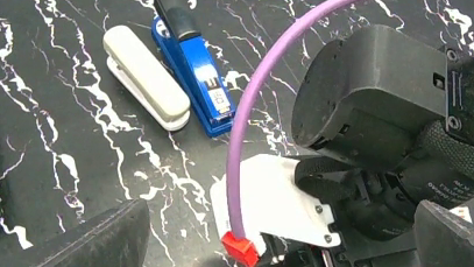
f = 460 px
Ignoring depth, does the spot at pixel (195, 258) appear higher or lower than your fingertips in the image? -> In the image, the spot at pixel (195, 258) appears lower than the fingertips.
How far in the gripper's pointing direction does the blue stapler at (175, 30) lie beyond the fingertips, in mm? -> Only counting the approach direction, the blue stapler at (175, 30) is forward of the fingertip plane by 287 mm.
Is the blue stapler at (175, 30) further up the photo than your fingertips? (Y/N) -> Y.
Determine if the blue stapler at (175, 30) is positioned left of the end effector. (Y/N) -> Y.
